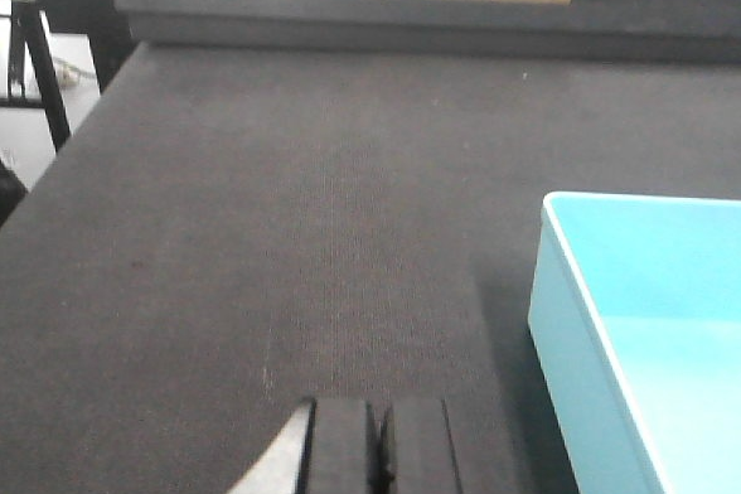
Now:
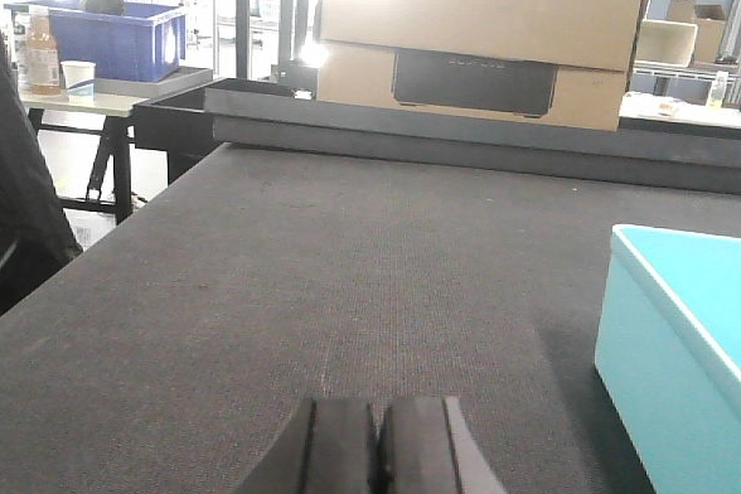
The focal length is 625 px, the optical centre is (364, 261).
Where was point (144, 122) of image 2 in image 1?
[55, 4]
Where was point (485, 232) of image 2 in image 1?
[429, 151]
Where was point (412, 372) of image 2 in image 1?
[353, 353]
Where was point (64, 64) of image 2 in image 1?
out of view
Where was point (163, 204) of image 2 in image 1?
[84, 144]
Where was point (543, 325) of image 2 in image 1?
[482, 275]
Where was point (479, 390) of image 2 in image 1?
[417, 368]
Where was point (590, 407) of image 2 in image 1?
[521, 377]
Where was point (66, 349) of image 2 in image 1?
[3, 366]
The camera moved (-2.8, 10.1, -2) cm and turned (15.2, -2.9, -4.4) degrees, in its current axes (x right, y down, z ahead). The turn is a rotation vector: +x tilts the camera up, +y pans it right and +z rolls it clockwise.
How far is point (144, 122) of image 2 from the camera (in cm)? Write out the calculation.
Same point in image 1: (55, 4)
Lens distortion: small
With the camera's turn undone = (55, 4) rotated by (-15.2, 2.9, 4.4) degrees = (126, 167)
Parallax in y = 167 - 122 = 45 px
Pixels from centre = 167 - 261 = -94 px
Depth = (focal length * move down - pixels from centre * move ahead) / parallax = (625 * 10.1 - (-94) * (-2)) / 45 = (6312.5 - 188) / 45 = 6124.5 / 45 = 136.1 cm
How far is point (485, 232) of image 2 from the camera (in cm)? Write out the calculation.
Same point in image 1: (429, 151)
Lens distortion: small
With the camera's turn undone = (429, 151) rotated by (-15.2, 2.9, 4.4) degrees = (462, 324)
Parallax in y = 324 - 232 = 92 px
Pixels from centre = 324 - 261 = 63 px
Depth = (focal length * move down - pixels from centre * move ahead) / parallax = (625 * 10.1 - 63 * (-2)) / 92 = (6312.5 - (-126)) / 92 = 6438.5 / 92 = 70.0 cm
